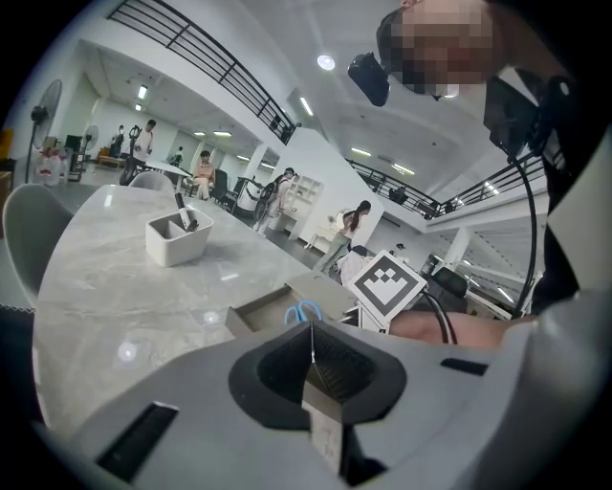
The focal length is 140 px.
Q1. the depth at the spot at pixel (388,225)? A rough figure will do.
A1. I'd estimate 4.5 meters.

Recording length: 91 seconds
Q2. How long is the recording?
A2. 91 seconds

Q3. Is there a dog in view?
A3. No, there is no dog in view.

Q4. What's the camera's distance to the spot at pixel (360,196)? A rough figure will do.
A4. About 3.6 meters.

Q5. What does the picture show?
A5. A fisheye view from a gripper beside a glossy marbled table in a large, bright room with several people in the background.

Q6. Depth of the container at (178,237) from the viewer? A rough figure will do.
A6. It's about 0.2 meters away.

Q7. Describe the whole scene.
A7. A grey gripper with a dark opening is in the foreground, next to a shiny marbled table holding a white divided container with something dark standing in it. A person with a pixelated face leans in at the upper right, near a black-and-white square marker. Behind them is a spacious white room with black railings, ceiling lights, chairs and several people.

